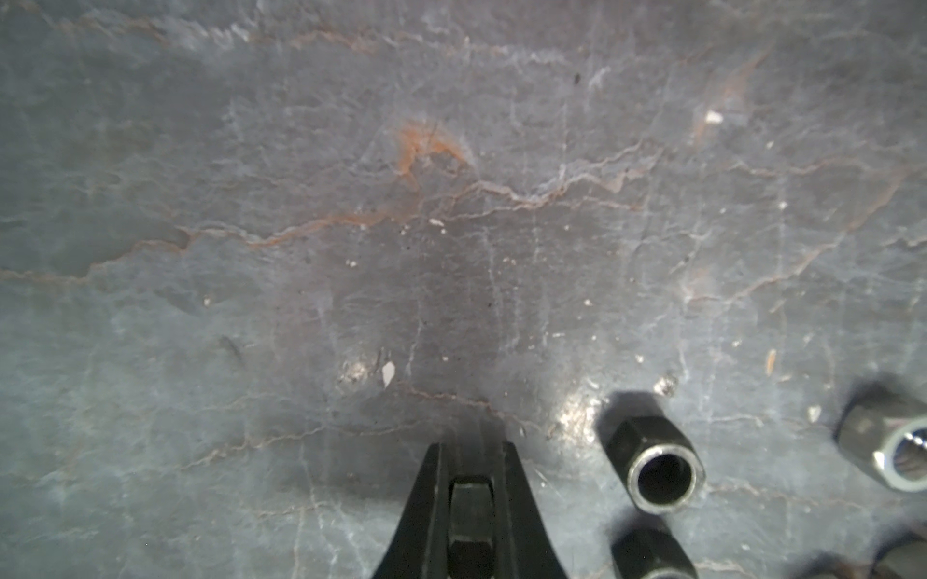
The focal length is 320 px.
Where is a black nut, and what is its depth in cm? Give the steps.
Location: (652, 455)
Endpoints: (621, 481), (690, 443)
Size in pixels = √((690 − 621)² + (481 − 443)²) = 79 px
Real size ≈ 2.0 cm
Depth = focal length × real size / size in pixels = 320 × 2.0 / 79 = 8.1 cm
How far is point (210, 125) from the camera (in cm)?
8.3
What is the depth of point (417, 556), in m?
0.06
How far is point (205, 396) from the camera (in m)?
0.10
